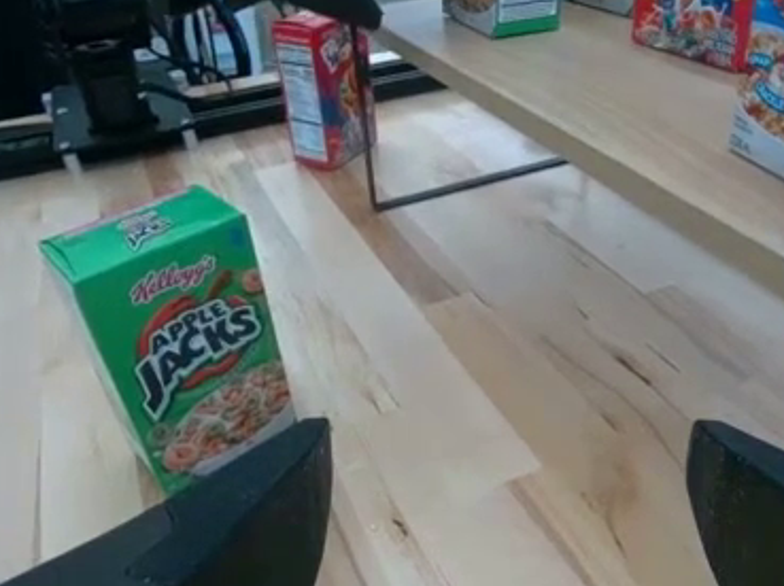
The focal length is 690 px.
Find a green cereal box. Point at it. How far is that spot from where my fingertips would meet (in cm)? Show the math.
Where the fingertips would meet: at (517, 451), depth ≈ 10.9 cm
Green cereal box: at (156, 266), depth ≈ 26.5 cm
Ahead = object depth - fingertip depth = 26.5 - 10.9 = 15.6 cm
Right of the fingertips ≈ -12.5 cm
Down from the fingertips ≈ -4.5 cm
Distance = √(ahead² + right² + down²) = √(15.6² + (-12.5)² + (-4.5)²) = 20.5 cm
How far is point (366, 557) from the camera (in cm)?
29.0
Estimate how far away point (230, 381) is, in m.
0.314
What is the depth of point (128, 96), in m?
0.643
